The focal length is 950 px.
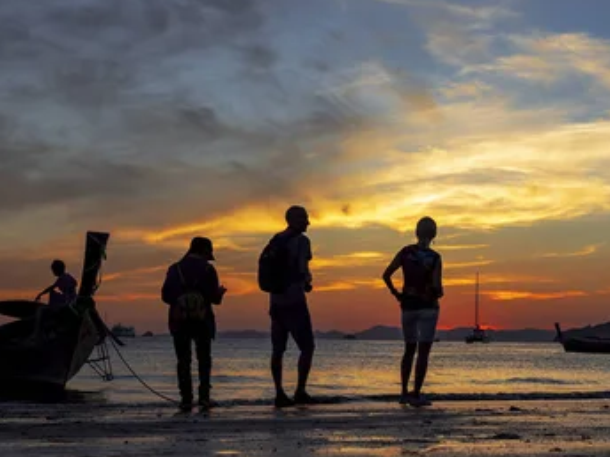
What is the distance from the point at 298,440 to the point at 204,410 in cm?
488

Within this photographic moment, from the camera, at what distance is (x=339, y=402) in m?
12.8

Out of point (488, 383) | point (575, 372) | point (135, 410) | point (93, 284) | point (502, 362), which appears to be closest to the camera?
point (135, 410)

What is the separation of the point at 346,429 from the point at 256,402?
527 cm

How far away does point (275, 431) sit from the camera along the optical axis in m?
8.17

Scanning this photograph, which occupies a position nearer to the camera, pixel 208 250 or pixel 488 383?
pixel 208 250

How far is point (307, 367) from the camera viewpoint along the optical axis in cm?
1253

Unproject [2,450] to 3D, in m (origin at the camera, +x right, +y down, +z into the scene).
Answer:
(-2.05, 1.51, 6.46)

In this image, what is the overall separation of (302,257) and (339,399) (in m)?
2.47

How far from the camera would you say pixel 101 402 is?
15.2 m

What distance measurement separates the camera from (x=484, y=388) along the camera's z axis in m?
25.8

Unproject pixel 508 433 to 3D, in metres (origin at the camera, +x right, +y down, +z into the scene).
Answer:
(1.69, 1.71, 7.81)

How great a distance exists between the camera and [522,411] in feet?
36.6

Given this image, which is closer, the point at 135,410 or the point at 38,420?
the point at 38,420

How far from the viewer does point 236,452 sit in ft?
20.4

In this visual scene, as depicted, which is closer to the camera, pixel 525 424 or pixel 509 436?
pixel 509 436

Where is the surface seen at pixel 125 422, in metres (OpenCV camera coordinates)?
(-1.81, 1.96, 9.57)

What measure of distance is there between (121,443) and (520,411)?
5723 millimetres

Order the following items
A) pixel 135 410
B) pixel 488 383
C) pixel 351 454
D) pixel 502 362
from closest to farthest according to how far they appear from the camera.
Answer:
1. pixel 351 454
2. pixel 135 410
3. pixel 488 383
4. pixel 502 362

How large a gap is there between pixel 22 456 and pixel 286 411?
5404 mm

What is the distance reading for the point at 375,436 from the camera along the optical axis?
742 centimetres

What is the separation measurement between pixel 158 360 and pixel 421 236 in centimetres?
5980

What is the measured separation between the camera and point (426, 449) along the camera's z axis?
20.7ft
